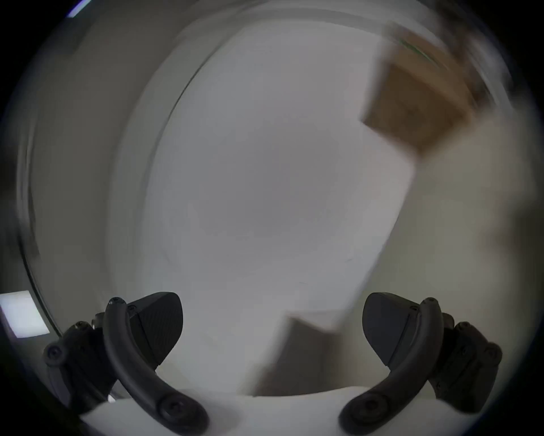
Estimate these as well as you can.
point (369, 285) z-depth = 87.1 centimeters
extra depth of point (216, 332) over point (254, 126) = 30.3 centimeters
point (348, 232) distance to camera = 97.3 centimeters
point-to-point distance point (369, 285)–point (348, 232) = 37.8 centimeters
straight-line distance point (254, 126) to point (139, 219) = 211.4 centimeters
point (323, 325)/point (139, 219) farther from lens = point (139, 219)
